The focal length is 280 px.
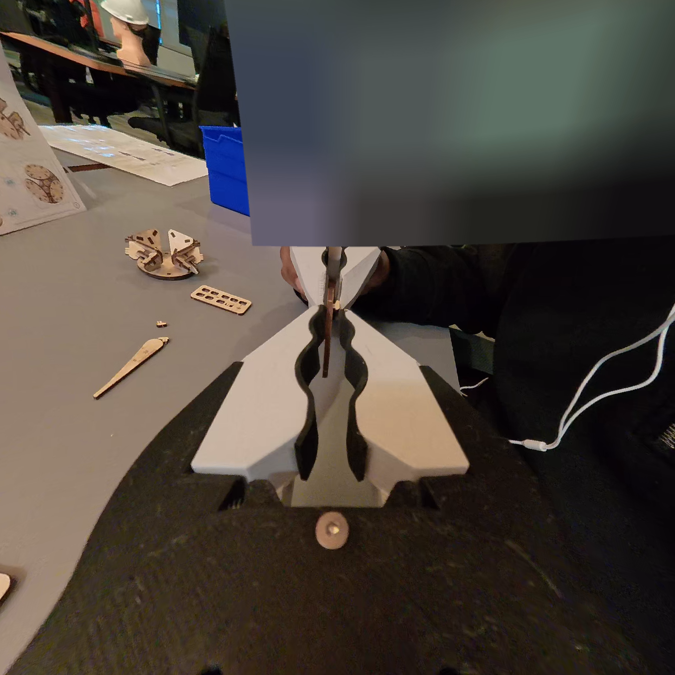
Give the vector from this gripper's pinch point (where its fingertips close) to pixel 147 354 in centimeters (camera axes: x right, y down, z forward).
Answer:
(-14.0, 2.7, 5.6)

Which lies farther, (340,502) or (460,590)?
(340,502)

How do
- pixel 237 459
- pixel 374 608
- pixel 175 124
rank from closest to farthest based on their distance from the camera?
pixel 374 608
pixel 237 459
pixel 175 124

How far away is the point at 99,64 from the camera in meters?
1.473

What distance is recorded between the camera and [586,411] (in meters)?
0.180

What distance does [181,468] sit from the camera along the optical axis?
0.064m

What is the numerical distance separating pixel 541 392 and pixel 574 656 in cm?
21.4

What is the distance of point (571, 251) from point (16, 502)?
364mm

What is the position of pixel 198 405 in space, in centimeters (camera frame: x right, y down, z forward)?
(-3.9, 1.9, 7.9)

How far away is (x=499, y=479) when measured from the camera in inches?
2.46

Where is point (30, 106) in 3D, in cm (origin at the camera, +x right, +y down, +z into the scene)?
(-291.2, -219.0, 268.2)

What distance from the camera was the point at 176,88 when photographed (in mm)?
1960

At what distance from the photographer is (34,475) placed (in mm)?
140

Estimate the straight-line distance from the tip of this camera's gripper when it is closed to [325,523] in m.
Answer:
0.112

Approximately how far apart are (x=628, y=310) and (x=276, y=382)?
217 mm

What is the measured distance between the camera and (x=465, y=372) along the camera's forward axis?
409 mm

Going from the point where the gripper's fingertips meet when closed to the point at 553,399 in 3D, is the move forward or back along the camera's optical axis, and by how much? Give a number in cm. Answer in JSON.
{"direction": "forward", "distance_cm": 5.0}

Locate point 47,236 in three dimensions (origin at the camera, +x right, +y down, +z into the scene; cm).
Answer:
(-29.2, -10.2, 28.5)

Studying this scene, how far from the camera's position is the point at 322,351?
0.870 ft

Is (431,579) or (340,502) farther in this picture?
(340,502)

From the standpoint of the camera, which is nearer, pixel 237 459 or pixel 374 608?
pixel 374 608

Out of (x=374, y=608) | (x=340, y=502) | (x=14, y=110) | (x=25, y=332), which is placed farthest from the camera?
(x=14, y=110)

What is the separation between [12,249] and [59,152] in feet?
1.060

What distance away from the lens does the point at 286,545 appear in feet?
0.158

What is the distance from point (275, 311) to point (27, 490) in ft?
0.679

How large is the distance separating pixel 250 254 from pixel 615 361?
370 mm

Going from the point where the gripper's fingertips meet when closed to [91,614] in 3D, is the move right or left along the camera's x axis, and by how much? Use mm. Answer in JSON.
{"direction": "left", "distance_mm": 38}
